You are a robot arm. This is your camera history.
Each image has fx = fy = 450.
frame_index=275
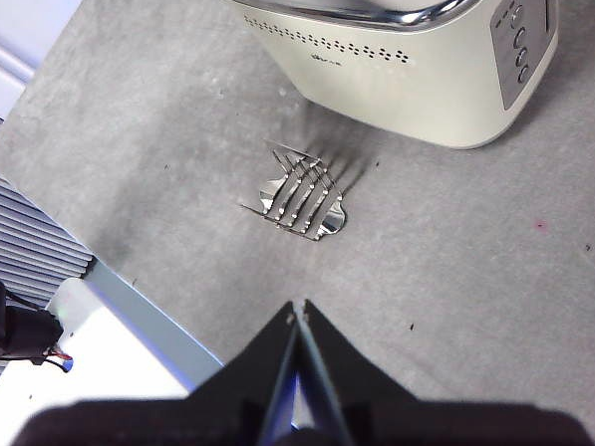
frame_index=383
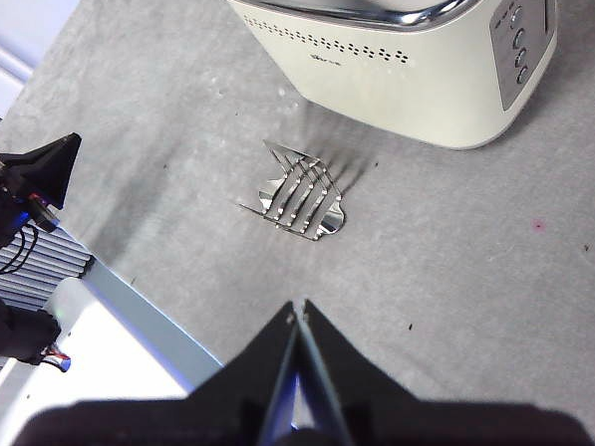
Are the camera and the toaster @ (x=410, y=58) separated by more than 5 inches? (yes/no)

Yes

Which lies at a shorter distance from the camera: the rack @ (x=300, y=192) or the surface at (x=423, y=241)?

The surface at (x=423, y=241)

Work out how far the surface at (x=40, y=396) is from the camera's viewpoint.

About 22.4 inches

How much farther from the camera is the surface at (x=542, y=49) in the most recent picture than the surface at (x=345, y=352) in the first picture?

10.3 inches

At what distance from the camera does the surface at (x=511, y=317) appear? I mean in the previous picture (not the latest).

About 13.9 inches

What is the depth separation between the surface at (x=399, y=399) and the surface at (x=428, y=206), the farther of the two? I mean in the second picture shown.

About 13.3 inches

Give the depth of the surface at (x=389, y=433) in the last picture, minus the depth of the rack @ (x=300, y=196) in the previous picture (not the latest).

-16.9 inches

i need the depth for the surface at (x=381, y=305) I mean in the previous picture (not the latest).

About 15.9 inches

